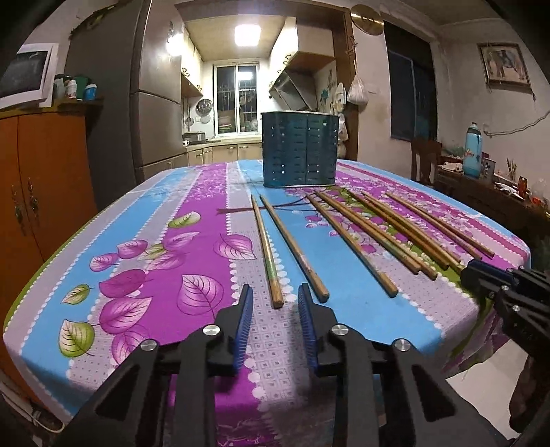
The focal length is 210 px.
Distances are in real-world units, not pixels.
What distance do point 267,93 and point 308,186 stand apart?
3.57 meters

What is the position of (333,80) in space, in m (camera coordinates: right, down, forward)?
(0.569, -1.484, 1.596)

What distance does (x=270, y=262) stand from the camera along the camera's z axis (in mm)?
167

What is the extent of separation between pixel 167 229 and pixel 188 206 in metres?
0.08

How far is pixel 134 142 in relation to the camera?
70.5 cm

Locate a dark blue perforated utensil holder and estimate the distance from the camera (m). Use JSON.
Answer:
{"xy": [298, 150], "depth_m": 0.355}

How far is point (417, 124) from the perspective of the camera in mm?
1593

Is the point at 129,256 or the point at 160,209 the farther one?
the point at 160,209

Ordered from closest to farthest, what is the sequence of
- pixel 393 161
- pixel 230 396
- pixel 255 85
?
pixel 230 396, pixel 393 161, pixel 255 85

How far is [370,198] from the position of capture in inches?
12.74

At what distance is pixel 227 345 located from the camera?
0.07m

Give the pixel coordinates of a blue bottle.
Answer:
(472, 151)

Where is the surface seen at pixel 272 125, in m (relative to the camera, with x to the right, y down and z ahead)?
(-0.004, -0.189, 0.334)

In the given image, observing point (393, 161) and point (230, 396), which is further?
point (393, 161)

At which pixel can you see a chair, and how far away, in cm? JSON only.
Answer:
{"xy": [425, 160], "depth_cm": 159.9}

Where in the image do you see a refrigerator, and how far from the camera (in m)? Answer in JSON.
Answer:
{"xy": [137, 96], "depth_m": 0.617}

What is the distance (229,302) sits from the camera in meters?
0.13

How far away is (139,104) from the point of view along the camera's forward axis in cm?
64.1

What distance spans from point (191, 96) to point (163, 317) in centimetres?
374.4

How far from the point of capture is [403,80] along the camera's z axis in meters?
1.35

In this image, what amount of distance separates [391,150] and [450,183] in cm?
87.9
